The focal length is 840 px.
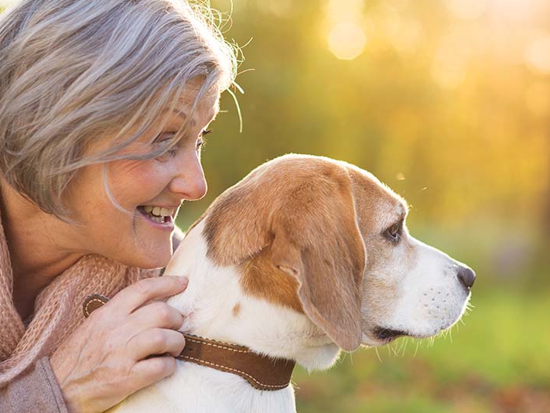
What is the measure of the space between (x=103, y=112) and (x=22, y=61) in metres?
0.30

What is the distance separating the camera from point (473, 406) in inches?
213

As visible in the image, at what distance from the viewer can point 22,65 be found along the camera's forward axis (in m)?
2.40

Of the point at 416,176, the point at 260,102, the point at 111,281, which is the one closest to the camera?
the point at 111,281

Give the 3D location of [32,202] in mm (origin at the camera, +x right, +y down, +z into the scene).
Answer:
(-734, -13, 2545)

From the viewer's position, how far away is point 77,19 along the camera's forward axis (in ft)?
7.85

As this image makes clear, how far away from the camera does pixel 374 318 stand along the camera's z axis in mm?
2535

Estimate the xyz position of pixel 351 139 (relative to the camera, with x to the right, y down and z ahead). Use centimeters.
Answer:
(170, -149, 1871)

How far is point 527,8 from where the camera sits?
475 inches

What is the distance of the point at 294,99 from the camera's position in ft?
54.2

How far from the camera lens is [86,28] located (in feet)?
7.88

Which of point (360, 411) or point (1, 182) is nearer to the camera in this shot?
point (1, 182)

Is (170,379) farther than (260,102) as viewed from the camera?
No

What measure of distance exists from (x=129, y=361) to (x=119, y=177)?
0.53 meters

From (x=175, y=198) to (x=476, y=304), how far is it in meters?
6.00

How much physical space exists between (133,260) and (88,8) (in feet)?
2.47

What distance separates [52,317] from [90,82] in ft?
2.42

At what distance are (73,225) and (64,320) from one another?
30 cm

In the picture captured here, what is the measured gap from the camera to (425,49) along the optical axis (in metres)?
19.2

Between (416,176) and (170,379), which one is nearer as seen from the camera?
(170,379)

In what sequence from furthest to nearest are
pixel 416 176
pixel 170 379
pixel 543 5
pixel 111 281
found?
pixel 416 176
pixel 543 5
pixel 111 281
pixel 170 379

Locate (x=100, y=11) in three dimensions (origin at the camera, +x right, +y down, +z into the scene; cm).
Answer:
(-51, -57, 243)

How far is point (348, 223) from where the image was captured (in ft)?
7.81
